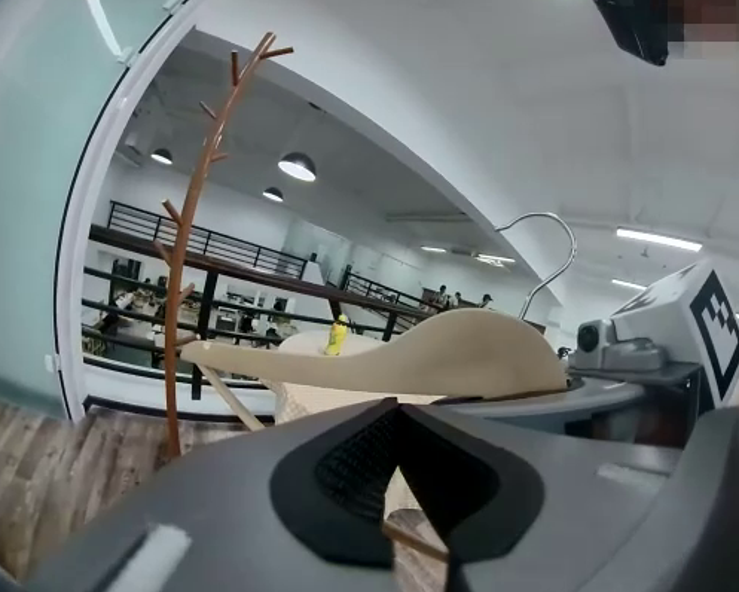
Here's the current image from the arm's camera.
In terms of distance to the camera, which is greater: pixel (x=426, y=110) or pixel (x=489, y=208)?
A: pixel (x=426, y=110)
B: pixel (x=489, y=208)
B
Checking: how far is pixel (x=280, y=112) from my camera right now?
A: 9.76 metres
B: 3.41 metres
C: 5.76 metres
B
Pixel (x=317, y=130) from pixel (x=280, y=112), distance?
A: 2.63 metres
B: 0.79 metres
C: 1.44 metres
B
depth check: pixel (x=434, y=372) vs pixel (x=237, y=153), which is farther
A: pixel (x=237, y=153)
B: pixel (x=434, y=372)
A
